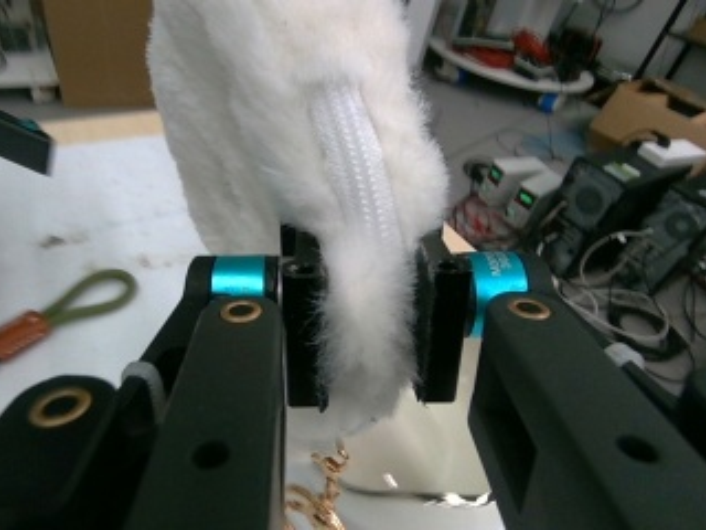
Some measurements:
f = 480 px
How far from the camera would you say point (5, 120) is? Estimated at 25.7cm.
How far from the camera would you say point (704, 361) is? Estimated at 139.6cm.
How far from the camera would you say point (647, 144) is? Estimated at 148.2cm.
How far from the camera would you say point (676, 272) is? Estimated at 153.8cm.
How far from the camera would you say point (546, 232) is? Estimated at 160.9cm.
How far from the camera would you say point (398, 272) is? Estimated at 9.7cm.
